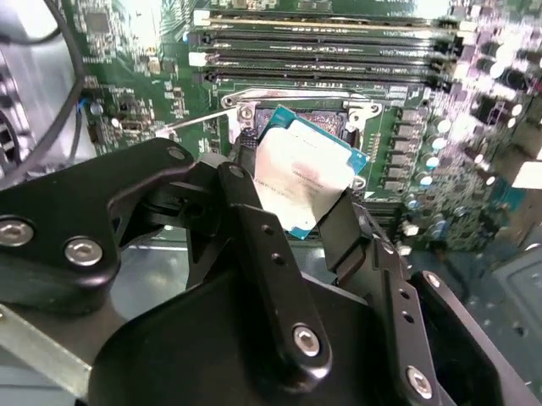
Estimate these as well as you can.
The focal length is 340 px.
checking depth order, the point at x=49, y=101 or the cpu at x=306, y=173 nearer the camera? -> Pretty sure it's the cpu at x=306, y=173.
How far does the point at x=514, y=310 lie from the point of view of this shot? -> The depth is 207 mm.
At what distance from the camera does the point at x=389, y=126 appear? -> Estimated at 222 mm.
